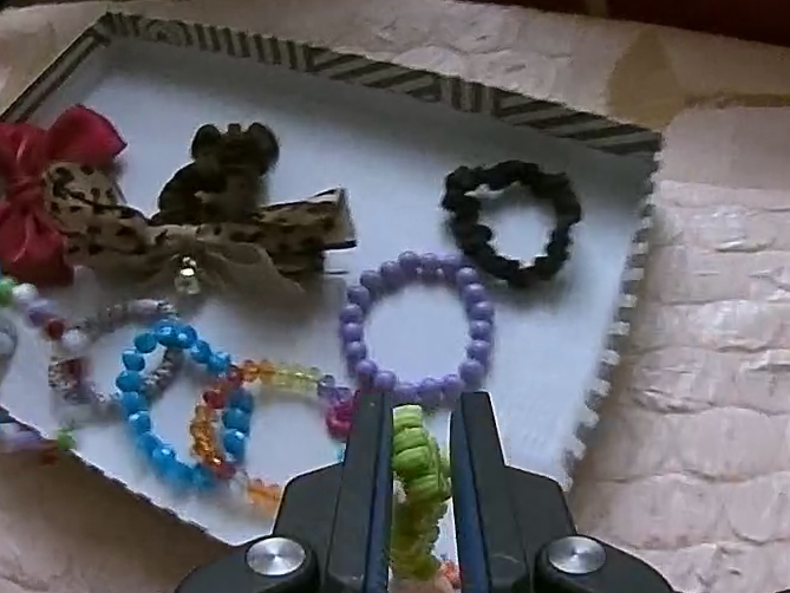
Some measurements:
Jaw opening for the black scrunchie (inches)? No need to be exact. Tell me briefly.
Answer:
Just about 2 in.
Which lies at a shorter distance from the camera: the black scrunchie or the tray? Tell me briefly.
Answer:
The black scrunchie, by the look of it.
